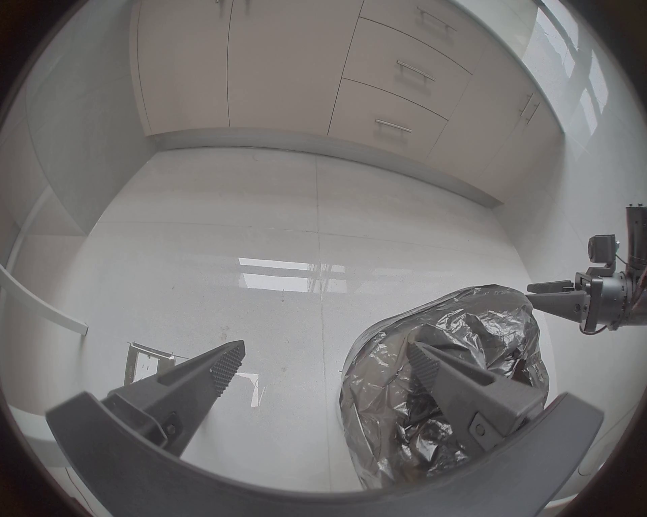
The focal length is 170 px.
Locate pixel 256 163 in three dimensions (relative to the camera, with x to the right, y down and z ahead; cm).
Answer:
(-25.5, -36.3, 58.4)

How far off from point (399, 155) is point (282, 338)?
812 mm

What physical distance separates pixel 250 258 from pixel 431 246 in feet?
1.82

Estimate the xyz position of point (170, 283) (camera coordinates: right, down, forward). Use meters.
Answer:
(-0.332, 0.055, 0.300)

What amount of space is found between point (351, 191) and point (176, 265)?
0.58 m

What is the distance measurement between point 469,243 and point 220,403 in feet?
3.11

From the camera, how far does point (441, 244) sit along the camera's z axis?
0.55 m

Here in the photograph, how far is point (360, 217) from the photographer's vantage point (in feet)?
1.73

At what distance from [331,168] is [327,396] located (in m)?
0.73

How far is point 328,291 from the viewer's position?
373mm

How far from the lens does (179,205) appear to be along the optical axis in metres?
0.41

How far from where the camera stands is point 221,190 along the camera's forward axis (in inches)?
18.66

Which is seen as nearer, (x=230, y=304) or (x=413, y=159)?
(x=230, y=304)

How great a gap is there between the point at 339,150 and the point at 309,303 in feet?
2.12

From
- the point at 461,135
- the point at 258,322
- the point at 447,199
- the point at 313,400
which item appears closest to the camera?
the point at 313,400

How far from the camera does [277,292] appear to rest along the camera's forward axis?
0.35 meters

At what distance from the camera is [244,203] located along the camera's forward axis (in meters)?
0.46

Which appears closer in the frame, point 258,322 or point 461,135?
point 258,322

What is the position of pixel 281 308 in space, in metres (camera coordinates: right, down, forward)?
(-0.084, 0.098, 0.334)

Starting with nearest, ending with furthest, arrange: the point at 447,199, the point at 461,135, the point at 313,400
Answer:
the point at 313,400
the point at 461,135
the point at 447,199

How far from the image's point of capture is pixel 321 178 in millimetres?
600

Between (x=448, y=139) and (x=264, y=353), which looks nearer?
(x=264, y=353)

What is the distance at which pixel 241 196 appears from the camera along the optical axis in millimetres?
477
